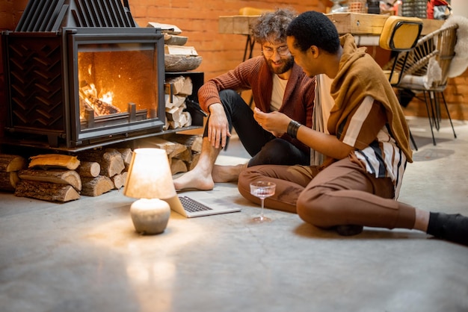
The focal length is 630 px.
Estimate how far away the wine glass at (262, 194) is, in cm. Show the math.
Opposite edges: (262, 181), (262, 222)
True size ~ 17.5 cm
Size in the image = 222 - 181 = 41 px
Depth = focal length * true size / size in the image = 630 * 17.5 / 41 = 268.9 cm
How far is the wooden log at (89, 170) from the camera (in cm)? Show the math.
Opposite edges: (75, 169), (100, 170)
True size ~ 12.7 cm
Size in the image = sqrt((100 - 75)**2 + (170 - 169)**2) = 25 px
Depth = focal length * true size / size in the image = 630 * 12.7 / 25 = 320.0 cm
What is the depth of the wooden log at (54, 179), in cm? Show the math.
Opposite edges: (19, 172), (81, 185)
True size ~ 31.6 cm
Size in the image = sqrt((81 - 19)**2 + (185 - 172)**2) = 63 px
Depth = focal length * true size / size in the image = 630 * 31.6 / 63 = 316.0 cm
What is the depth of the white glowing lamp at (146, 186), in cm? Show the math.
Opposite edges: (137, 148), (158, 234)
True size ~ 35.1 cm
Size in the image = sqrt((158 - 137)**2 + (234 - 148)**2) = 89 px
Depth = focal length * true size / size in the image = 630 * 35.1 / 89 = 248.5 cm
